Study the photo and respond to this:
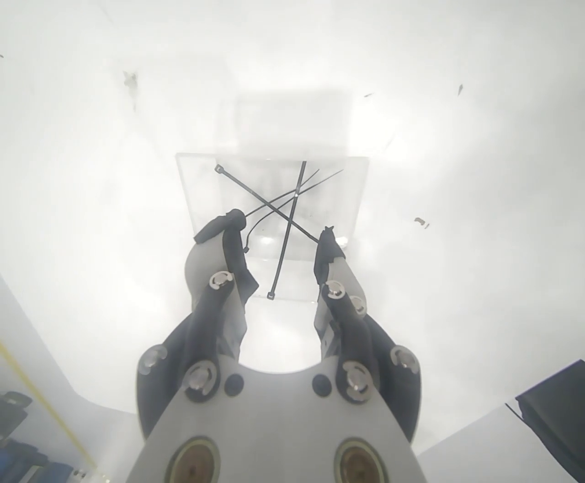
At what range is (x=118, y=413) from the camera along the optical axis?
2.127 metres

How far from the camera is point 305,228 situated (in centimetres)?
15.8

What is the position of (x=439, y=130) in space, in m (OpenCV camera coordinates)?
(0.093, -0.064, 0.119)

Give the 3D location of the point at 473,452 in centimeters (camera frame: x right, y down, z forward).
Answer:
(159.6, 175.8, 169.3)

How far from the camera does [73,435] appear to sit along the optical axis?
2616 mm

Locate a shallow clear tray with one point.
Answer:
(338, 193)

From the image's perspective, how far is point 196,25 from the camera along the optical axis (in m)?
0.109

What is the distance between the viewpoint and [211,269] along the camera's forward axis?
10.0 cm

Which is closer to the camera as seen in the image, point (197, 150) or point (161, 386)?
point (161, 386)

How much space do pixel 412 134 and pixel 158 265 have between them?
22.7 centimetres

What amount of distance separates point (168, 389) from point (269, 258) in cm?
11.9

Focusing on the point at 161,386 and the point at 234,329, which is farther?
the point at 234,329

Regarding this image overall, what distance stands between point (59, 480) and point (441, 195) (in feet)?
19.562

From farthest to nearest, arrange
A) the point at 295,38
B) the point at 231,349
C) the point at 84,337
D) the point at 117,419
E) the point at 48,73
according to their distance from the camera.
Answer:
1. the point at 117,419
2. the point at 84,337
3. the point at 48,73
4. the point at 295,38
5. the point at 231,349

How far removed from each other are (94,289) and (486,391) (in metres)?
0.443

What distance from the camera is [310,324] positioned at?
0.207 metres

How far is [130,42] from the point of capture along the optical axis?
0.381 ft

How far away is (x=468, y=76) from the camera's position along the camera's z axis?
107 mm
